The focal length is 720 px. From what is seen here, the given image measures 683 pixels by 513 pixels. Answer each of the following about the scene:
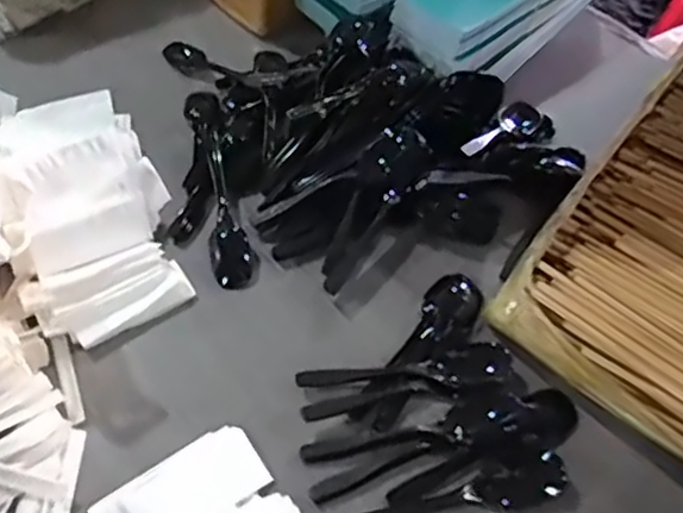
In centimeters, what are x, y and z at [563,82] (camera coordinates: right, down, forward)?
(21.2, -17.1, 73.9)

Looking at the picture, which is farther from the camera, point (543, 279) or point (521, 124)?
point (521, 124)

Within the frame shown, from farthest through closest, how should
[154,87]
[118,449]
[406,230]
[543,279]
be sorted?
1. [154,87]
2. [406,230]
3. [543,279]
4. [118,449]

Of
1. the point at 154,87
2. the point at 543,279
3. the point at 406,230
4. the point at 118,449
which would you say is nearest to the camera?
the point at 118,449

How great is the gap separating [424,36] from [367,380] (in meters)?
0.338

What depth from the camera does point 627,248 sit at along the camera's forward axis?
60.0cm

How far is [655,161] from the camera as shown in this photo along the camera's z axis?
0.652 meters

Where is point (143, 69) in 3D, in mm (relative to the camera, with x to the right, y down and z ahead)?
(-212, -200, 740)

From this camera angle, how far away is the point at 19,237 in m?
0.550

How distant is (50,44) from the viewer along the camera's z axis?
755 mm

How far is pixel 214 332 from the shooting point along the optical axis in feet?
1.871

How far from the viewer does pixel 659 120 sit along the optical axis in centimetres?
71.4

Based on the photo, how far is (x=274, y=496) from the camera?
0.489m

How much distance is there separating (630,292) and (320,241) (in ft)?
0.772

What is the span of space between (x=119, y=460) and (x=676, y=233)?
1.511ft

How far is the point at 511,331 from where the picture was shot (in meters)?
0.570

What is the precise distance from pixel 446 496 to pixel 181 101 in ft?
1.449

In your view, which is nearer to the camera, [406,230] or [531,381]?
[531,381]

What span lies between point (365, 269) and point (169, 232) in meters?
0.171

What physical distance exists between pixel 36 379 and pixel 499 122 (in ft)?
1.538

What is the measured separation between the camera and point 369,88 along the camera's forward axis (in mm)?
655

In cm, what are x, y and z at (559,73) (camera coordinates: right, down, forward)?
(21.1, -18.3, 74.6)

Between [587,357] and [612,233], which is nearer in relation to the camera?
[587,357]
